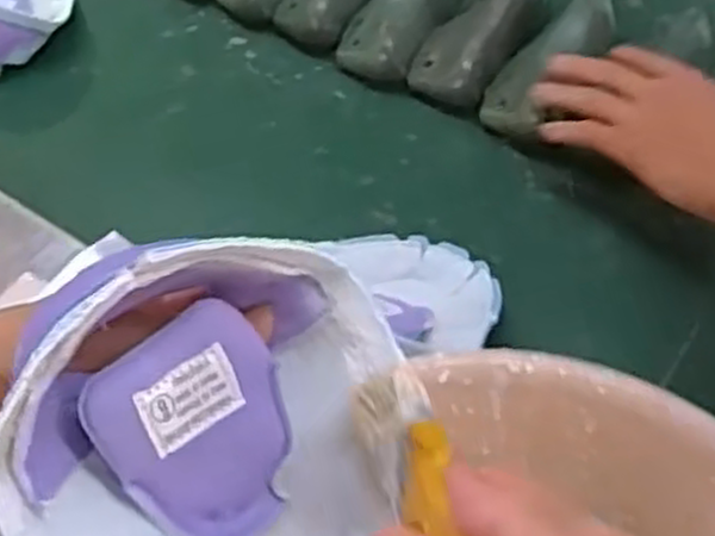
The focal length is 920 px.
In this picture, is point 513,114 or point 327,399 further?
point 513,114

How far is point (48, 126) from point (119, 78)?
3.18 inches

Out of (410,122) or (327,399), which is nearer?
(327,399)

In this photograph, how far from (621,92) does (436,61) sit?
17.6 centimetres

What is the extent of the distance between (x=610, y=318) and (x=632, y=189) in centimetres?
12.0

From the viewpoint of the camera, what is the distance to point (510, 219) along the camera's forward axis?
0.686 metres

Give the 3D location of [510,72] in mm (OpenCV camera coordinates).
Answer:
(126, -162, 753)

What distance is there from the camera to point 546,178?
2.363 feet

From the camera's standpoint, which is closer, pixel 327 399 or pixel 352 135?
pixel 327 399

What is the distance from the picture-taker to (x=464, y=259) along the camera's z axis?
0.655 meters

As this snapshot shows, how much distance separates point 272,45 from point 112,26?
171mm

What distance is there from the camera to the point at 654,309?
2.102ft

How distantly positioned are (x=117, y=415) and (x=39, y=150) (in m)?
0.517

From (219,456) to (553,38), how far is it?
21.29 inches

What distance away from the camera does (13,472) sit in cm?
28.5

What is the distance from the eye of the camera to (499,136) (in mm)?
737

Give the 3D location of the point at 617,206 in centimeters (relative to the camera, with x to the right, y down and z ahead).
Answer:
(19.3, -4.7, 69.5)

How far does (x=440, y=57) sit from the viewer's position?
76.2 cm

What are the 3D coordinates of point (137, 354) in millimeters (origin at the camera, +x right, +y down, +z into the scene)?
(-73, 28, 310)

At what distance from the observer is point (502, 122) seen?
73.0 centimetres

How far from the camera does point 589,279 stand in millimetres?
664
